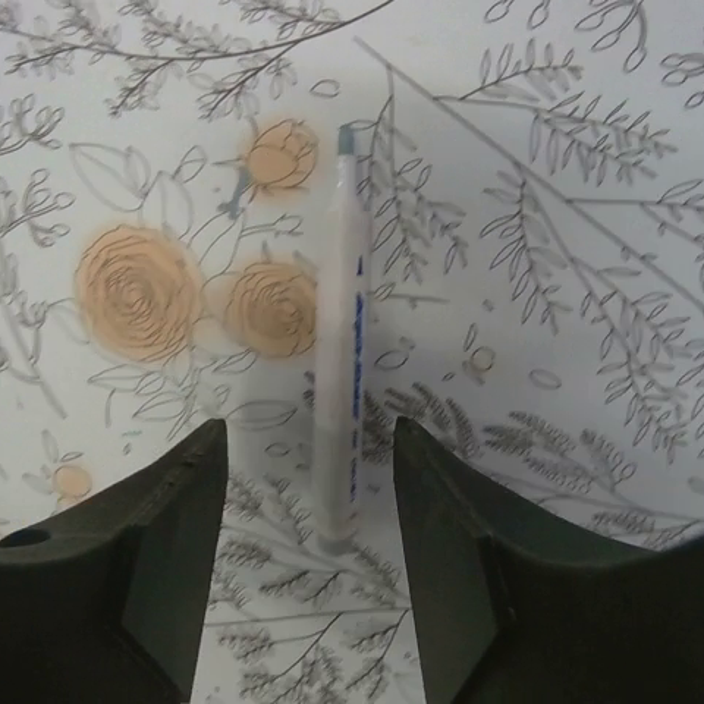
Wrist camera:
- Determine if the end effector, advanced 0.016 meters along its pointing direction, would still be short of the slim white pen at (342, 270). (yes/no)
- yes
